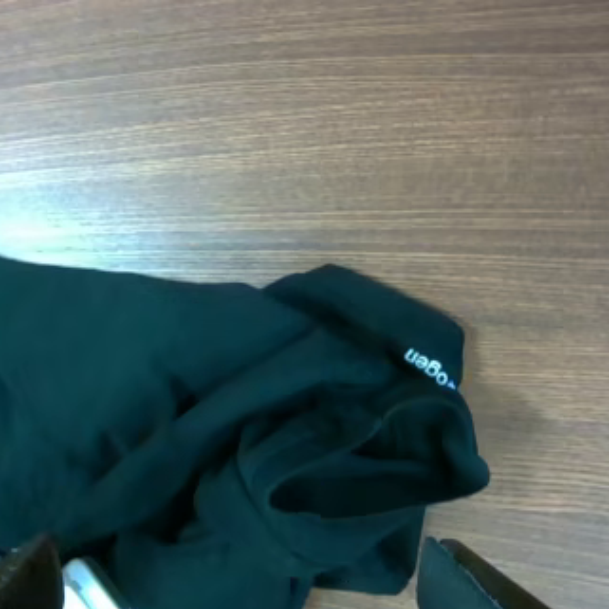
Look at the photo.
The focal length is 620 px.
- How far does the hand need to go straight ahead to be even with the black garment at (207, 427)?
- Approx. 8.5 in.
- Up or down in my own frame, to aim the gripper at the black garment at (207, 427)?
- Move the gripper down.
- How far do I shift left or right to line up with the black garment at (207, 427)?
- 1.1 in left, roughly.
